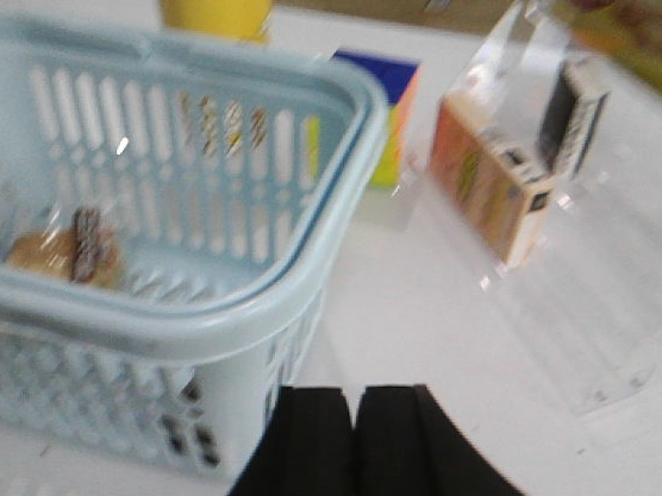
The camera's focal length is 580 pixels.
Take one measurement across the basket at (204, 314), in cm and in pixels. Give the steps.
Actual size: about 27.4 cm
Edge pixels: (107, 450), (183, 33)
Size in the image = sqrt((183 - 107)^2 + (450 - 33)^2) = 424 px
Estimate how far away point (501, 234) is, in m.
0.50
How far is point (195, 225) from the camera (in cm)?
48.1
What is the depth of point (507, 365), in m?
0.44
